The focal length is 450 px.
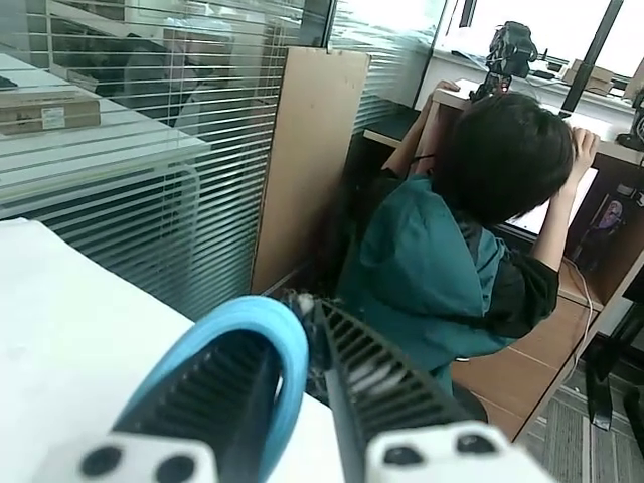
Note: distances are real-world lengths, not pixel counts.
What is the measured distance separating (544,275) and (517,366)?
55.2cm

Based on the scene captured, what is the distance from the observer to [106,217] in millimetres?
863

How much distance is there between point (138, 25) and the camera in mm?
771

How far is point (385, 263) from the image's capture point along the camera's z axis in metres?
0.877

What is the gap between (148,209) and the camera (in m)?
0.949

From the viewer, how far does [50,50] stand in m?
0.668

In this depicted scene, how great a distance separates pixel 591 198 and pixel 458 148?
0.722 metres

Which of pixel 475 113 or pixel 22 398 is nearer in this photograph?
pixel 22 398

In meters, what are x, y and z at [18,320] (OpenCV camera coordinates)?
(-0.328, 0.083, 0.477)

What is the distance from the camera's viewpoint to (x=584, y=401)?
1.895 metres

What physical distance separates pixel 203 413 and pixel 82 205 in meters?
0.834

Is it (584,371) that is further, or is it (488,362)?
(584,371)

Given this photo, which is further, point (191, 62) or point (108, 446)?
point (191, 62)

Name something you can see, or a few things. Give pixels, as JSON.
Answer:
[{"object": "strap", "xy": [256, 327]}]

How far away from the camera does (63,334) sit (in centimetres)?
47.7

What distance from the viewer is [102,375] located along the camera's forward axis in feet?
1.460

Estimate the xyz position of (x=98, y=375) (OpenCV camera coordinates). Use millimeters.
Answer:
(-227, 131, 444)

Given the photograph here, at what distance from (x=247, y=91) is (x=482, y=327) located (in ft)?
2.440
